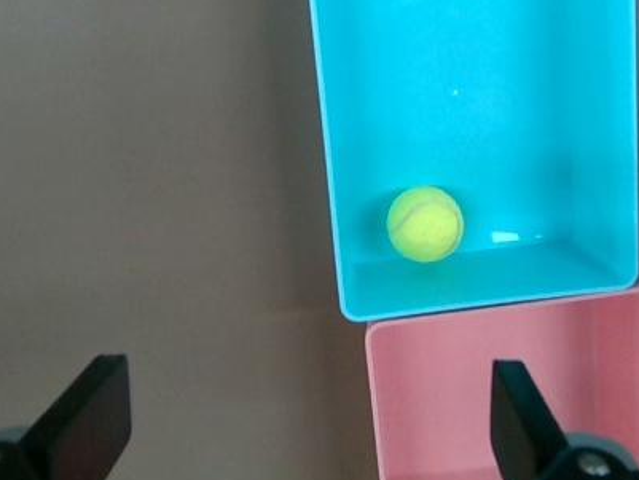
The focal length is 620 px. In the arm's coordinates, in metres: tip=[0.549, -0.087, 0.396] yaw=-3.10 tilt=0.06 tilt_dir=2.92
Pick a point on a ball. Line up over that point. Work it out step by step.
Ball: at (423, 224)
Where the gripper would land: (313, 158)
Offset right in the picture ≈ 0.089 m
Offset up in the picture ≈ -0.048 m
Picture right, in the arm's axes = (cos(yaw), sin(yaw)) = (cos(-3.10), sin(-3.10)) = (-0.999, -0.042)
Picture up, in the arm's axes = (-sin(yaw), cos(yaw)) = (0.042, -0.999)
Move = offset right * picture right + offset up * picture up = 0.089 * (-0.999, -0.042) + (-0.048) * (0.042, -0.999) = (-0.091, 0.044) m
New position = tip + move = (0.549, -0.087) + (-0.091, 0.044) = (0.458, -0.043) m
Distance to move = sqrt((-0.091)^2 + 0.044^2) = 0.101 m
Lined up to begin with (within 0.02 m)? 0.101 >= 0.02, so no
